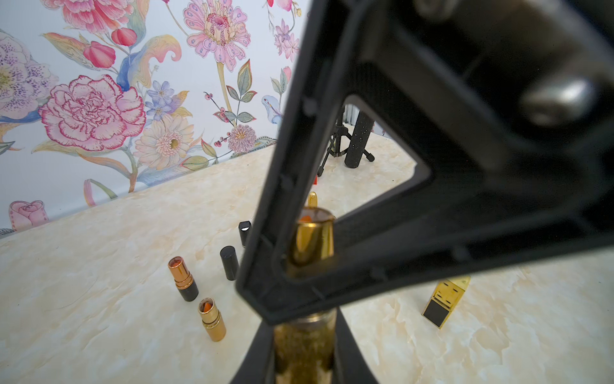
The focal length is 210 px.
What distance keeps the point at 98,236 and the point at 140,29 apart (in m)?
0.370

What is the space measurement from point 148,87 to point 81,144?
0.166 m

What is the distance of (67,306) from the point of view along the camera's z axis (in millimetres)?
281

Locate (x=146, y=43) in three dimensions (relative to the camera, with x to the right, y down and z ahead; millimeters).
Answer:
(-313, -266, 429)

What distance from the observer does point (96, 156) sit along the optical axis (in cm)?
44.7

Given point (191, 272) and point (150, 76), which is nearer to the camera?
point (191, 272)

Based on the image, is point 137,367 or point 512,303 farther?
point 512,303

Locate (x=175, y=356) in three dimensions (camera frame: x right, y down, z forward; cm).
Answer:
(-14.3, 17.6, 23.9)

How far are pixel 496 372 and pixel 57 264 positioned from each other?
59.7 cm

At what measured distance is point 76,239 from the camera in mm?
372

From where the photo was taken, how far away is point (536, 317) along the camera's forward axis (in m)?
0.271

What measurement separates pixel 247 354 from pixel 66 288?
40.4 centimetres

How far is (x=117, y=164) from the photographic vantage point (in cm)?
47.6

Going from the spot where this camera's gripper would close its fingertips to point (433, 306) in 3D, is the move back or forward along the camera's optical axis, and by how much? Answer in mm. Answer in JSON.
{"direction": "forward", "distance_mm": 160}

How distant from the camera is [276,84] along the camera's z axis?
0.649m

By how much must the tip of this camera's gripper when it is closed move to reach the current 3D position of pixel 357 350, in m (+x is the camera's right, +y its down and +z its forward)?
(0.016, -0.004, -0.030)

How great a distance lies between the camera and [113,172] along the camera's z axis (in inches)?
18.71

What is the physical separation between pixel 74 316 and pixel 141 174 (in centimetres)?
31.6

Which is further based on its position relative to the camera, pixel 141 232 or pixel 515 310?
pixel 141 232

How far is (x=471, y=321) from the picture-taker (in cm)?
26.7

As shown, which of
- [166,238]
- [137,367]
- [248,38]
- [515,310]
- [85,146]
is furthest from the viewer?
[248,38]

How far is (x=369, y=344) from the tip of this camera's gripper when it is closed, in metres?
0.207

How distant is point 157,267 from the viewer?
32.9 cm

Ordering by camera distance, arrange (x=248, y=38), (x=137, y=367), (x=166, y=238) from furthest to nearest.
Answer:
1. (x=248, y=38)
2. (x=166, y=238)
3. (x=137, y=367)

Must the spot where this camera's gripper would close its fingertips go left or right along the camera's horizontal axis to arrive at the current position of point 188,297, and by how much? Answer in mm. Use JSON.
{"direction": "left", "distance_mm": 152}

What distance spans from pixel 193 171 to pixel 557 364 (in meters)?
0.713

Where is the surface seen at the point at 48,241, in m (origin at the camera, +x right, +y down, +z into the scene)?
(-0.440, 0.088, 0.370)
